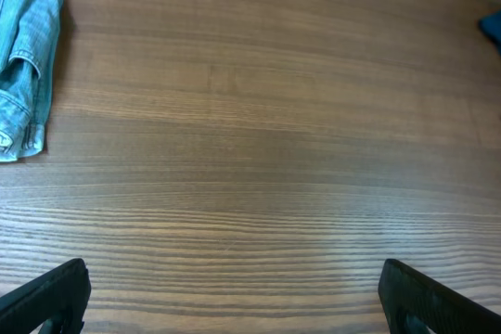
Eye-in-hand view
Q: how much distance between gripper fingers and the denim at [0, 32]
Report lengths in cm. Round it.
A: 41
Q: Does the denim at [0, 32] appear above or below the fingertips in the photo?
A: above
